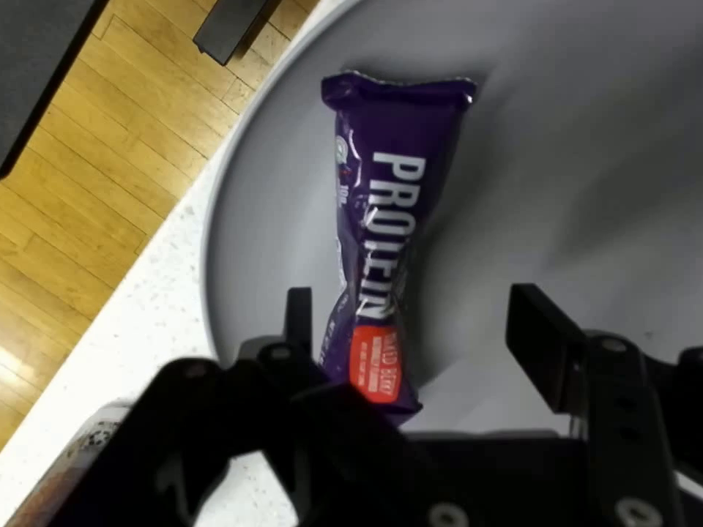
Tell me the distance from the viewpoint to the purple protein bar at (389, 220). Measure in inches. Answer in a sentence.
Seen from the camera, the purple protein bar at (389, 220) lies at a depth of 7.0 in.
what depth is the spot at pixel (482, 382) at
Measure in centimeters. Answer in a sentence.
Seen from the camera, the spot at pixel (482, 382) lies at a depth of 23.2 cm.
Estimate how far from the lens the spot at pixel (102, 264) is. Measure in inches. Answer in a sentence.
From the viewpoint of this photo, the spot at pixel (102, 264) is 48.3 in away.
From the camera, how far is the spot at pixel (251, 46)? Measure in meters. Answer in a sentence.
Seen from the camera, the spot at pixel (251, 46) lies at a depth of 1.005 m.
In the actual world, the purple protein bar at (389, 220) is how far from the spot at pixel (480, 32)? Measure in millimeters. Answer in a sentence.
Going straight from the purple protein bar at (389, 220) to the spot at pixel (480, 32) covers 67 mm.
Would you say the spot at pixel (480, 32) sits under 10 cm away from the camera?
No
